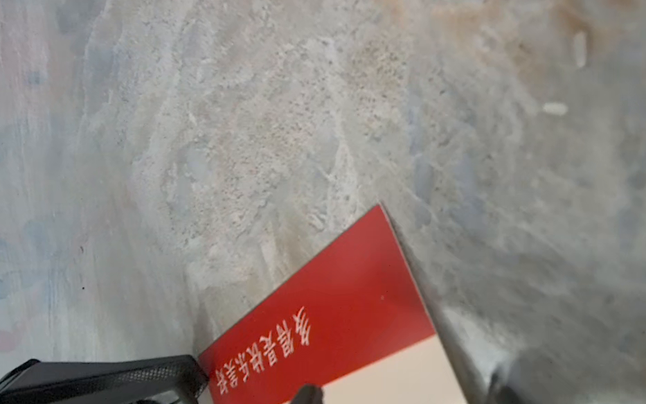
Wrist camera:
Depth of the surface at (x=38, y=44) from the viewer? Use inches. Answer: about 14 in
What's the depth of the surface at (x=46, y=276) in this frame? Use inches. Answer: about 18 in
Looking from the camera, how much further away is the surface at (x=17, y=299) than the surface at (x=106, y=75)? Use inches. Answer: about 13 in
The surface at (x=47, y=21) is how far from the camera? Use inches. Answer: about 13 in
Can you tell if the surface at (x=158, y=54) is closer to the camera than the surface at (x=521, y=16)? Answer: no
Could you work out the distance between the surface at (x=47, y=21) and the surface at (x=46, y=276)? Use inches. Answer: about 8 in
